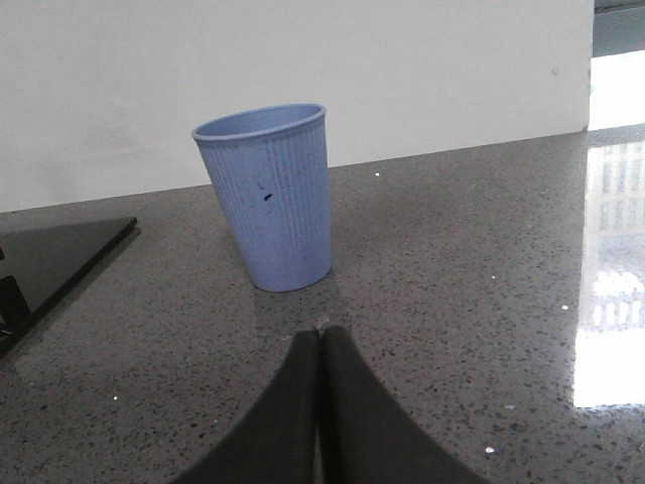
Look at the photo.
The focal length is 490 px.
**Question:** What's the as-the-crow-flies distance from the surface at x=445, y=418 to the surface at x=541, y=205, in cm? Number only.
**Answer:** 23.5

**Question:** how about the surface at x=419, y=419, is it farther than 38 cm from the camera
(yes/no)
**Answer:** no

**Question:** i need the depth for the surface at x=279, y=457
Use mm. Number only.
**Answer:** 61

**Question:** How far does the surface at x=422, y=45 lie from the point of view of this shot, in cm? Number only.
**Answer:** 51.2

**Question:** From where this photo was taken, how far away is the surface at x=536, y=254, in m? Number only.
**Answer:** 0.316

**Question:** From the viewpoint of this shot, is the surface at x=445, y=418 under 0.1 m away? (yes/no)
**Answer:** no

